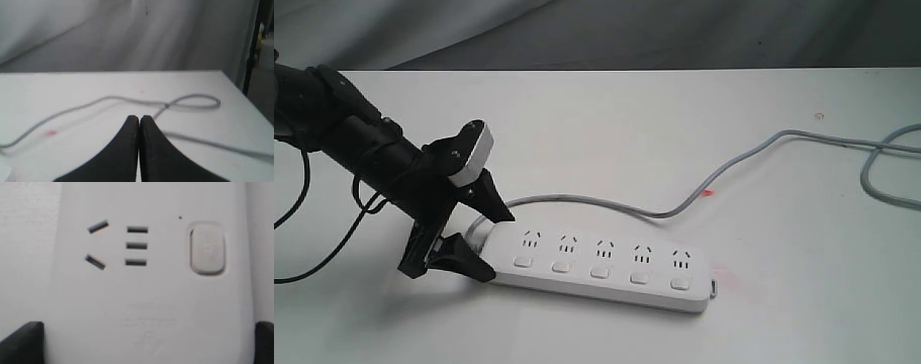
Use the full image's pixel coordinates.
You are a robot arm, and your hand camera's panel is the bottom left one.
**What distance along the pointing axis separates the jaws from the switches at 206,248 in centimetres? Return JSON.**
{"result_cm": 1.6}

**What is the two-direction offset between the gripper axis and the power strip at 149,291 in centimetres? Return JSON. Use signs: + is left and up.**
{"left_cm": 0.1, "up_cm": 2.4}

**In the gripper's frame of reference, is the switches at 206,248 up or down from the jaws' axis, and how much in centimetres? Return JSON. Count up as positive.**
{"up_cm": 3.5}

**The power strip at 149,291 is how far from the camera in centimetres? Return JSON.**
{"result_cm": 11.6}

**left or right for the switches at 206,248
Return JSON.**
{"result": "right"}

